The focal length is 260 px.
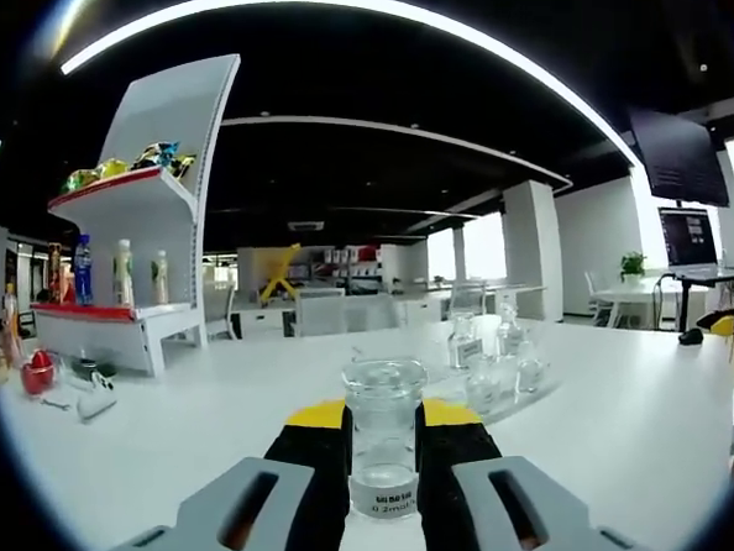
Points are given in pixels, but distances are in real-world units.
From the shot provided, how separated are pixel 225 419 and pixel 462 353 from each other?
0.400 m

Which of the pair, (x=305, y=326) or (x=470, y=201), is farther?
(x=470, y=201)

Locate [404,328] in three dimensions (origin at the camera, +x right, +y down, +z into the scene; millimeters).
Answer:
(168, 237, 1150)

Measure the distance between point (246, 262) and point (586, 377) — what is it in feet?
17.341

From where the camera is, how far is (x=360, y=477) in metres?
0.091

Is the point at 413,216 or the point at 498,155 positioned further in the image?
the point at 413,216

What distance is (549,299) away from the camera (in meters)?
3.611

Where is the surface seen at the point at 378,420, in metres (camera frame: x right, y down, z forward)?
(0.004, 0.057, 0.091)

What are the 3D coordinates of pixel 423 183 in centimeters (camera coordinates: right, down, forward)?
(97.6, -162.1, 431.1)

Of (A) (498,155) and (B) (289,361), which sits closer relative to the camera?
(B) (289,361)

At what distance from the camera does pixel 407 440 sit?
93 mm

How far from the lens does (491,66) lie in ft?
5.543

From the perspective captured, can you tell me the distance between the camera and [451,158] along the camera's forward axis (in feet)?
11.468

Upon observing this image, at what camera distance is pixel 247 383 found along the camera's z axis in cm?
50.7

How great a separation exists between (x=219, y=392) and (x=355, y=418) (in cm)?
49.9

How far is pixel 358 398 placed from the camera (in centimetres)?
9.1

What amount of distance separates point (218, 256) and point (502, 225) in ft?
19.401

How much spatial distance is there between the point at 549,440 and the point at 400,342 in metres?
0.674

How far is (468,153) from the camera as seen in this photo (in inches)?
130.40

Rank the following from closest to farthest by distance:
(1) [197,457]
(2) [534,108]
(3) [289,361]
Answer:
1. (1) [197,457]
2. (3) [289,361]
3. (2) [534,108]

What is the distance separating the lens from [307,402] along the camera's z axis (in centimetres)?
43.2

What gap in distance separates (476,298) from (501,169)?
244.4cm

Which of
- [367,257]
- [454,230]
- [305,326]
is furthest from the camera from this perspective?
[454,230]
